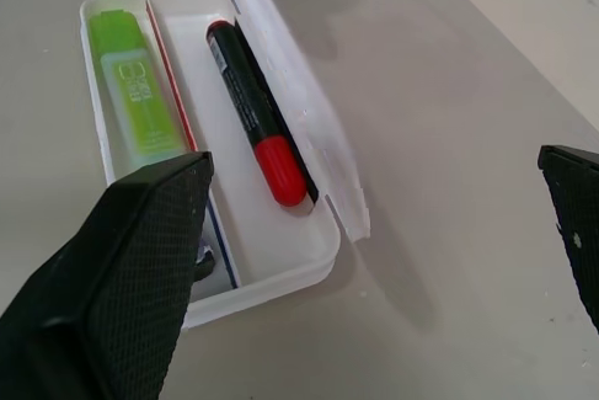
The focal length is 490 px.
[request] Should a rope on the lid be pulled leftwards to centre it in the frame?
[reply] No
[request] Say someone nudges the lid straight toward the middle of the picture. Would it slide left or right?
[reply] Right
